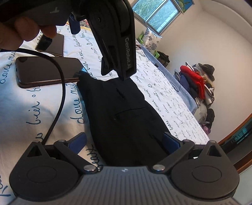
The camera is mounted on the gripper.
farther from camera (pixel x=172, y=24 vs pixel x=102, y=94): Pixel x=172, y=24.
pixel x=208, y=92 depth from viewpoint: 1.87 metres.
pixel x=62, y=179 distance to camera: 0.04 metres.
pixel x=147, y=49 distance from viewpoint: 2.38 metres.
farther of pixel x=92, y=110 and pixel x=211, y=137: Pixel x=211, y=137.
Euclidean distance pixel x=102, y=94 to pixel x=62, y=179: 0.20 metres.
